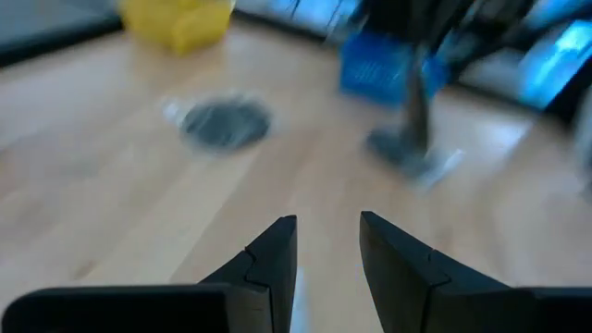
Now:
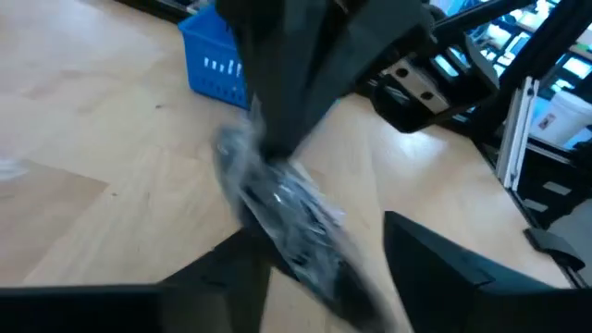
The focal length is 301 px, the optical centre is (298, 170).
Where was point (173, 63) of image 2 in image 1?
[325, 73]
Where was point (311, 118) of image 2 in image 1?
moved
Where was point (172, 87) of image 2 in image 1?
[329, 87]
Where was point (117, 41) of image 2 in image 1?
[292, 61]
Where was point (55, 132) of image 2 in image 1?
[288, 109]
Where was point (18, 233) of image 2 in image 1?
[295, 147]
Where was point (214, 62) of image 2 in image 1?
[358, 71]
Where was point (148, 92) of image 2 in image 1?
[319, 90]
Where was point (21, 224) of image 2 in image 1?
[295, 144]
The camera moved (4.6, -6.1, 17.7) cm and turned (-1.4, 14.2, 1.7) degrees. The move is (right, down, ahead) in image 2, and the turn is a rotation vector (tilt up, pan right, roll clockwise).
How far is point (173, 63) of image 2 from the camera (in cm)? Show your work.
Match in image 1: (325, 73)
Lens distortion: small
Without the rotation = (325, 73) rotated by (1.4, -14.2, -1.7) degrees = (247, 64)
Parallax in x = 247 - 173 = 74 px
Pixels from centre = 247 - 298 = -51 px
Depth = (focal length * move right - pixels from centre * move ahead) / parallax = (301 * 4.6 - (-51) * 17.7) / 74 = (1384.6 - (-902.7)) / 74 = 2287.3 / 74 = 30.9 cm
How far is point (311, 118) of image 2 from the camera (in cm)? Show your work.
Match in image 1: it moved, so can't triangulate
Depth by eye ≈ 8.9 cm
